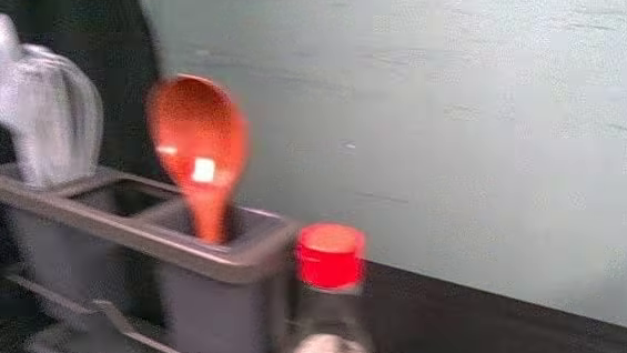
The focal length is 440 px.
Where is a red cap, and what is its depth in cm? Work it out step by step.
Pixel: (329, 249)
Opposite edges: (330, 223), (330, 288)
Span in pixels = 288 − 223 = 65 px
Physical span ≈ 3.3 cm
Distance = focal length × physical span / span in pixels = 440 × 3.3 / 65 = 22.3 cm
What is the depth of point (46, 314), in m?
0.410
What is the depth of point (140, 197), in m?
0.292
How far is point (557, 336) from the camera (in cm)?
41.8
